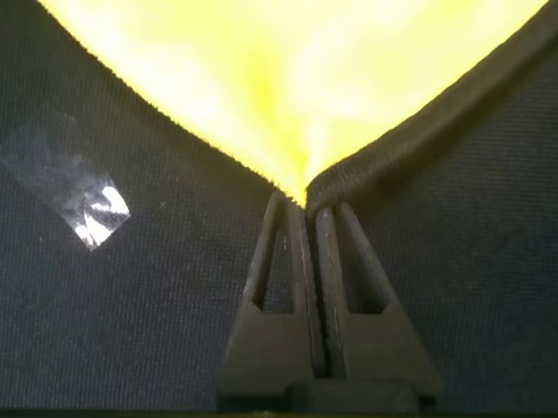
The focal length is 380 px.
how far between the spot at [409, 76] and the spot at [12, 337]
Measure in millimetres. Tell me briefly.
Looks like 190 mm.
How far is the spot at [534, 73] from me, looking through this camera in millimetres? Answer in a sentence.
I'd estimate 143 mm.
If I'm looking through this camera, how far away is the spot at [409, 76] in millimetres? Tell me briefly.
Somewhere near 142 mm.
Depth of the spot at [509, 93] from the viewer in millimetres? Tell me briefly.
143 mm from the camera.
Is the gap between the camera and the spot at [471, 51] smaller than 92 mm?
No.
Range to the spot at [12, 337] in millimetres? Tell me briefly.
Around 154 mm.
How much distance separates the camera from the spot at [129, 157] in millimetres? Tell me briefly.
Somewhere near 151 mm.
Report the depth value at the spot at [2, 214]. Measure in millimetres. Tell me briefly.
About 154 mm.
